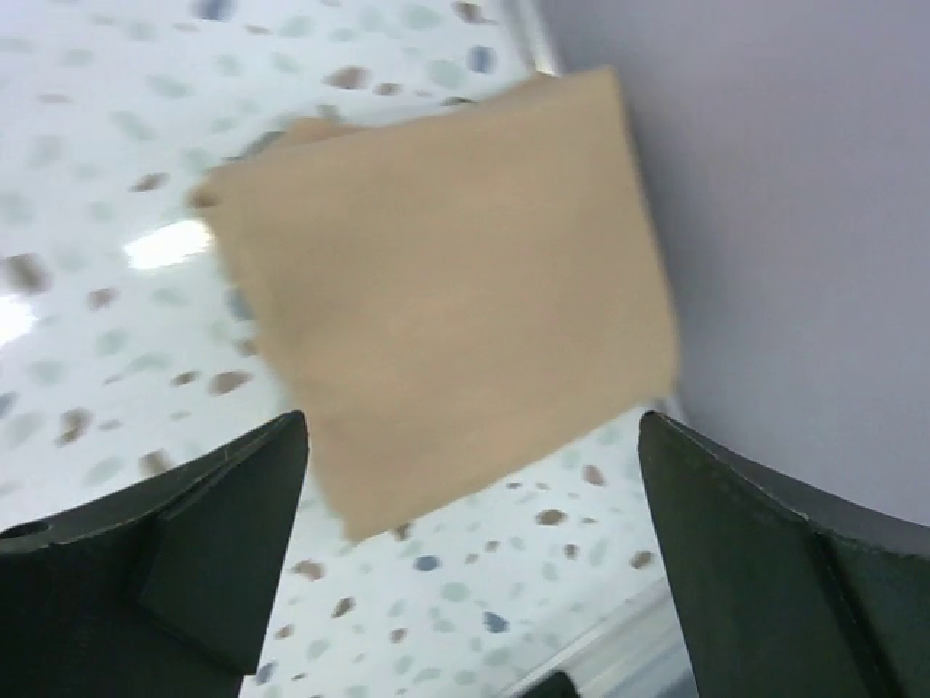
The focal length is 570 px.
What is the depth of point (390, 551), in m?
0.370
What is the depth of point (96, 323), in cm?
30.0
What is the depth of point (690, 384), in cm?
44.1
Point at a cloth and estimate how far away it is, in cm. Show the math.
Position in the image: (451, 277)
Edge pixels: (269, 360), (641, 193)
Apparent size = sqrt((641 - 269)^2 + (360 - 193)^2) = 408 px
True size: about 23.4 cm
Distance from the camera = focal length * true size / apparent size = 570 * 23.4 / 408 = 32.7 cm
